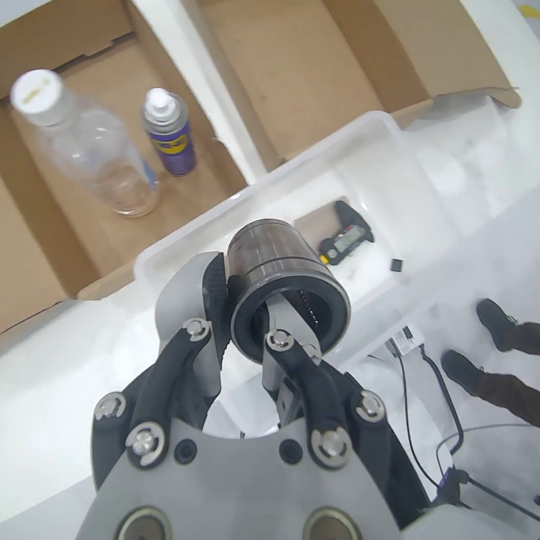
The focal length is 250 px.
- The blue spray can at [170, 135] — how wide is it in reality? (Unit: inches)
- 1.6 in
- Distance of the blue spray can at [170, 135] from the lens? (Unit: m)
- 0.235 m
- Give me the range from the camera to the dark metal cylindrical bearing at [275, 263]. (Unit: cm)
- 11.8 cm
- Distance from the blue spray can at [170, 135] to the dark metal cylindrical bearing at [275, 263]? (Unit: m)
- 0.191 m
